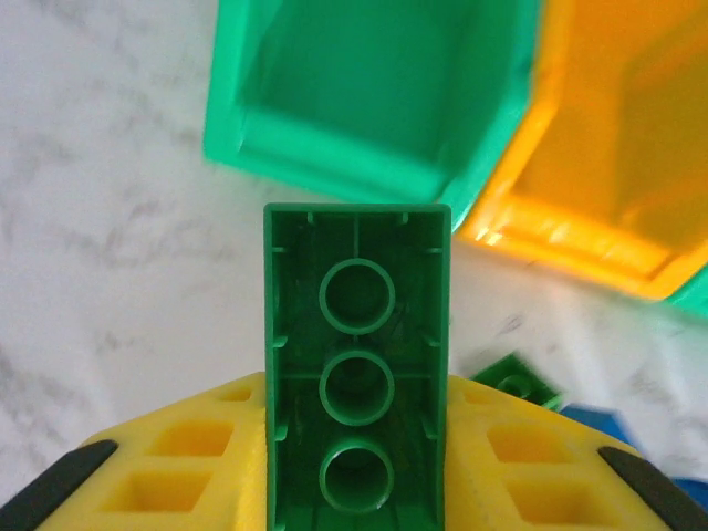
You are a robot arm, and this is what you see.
camera-to-long green brick at (356,321) distance:
3.3 inches
additional distance the spot at pixel (77,435) beyond the spot at pixel (403,383):
3.5 inches
spatial distance the spot at pixel (611,378) to the spot at pixel (403,383):
8.3 inches
spatial distance the long green brick at (356,321) to the spot at pixel (533,108):
5.2 inches
the spot at pixel (174,498) distance from viewpoint:
2.4 inches
closer one (the spot at pixel (538,414), the spot at pixel (533,108)):
the spot at pixel (538,414)
the spot at pixel (611,378) distance from lens:
9.6 inches
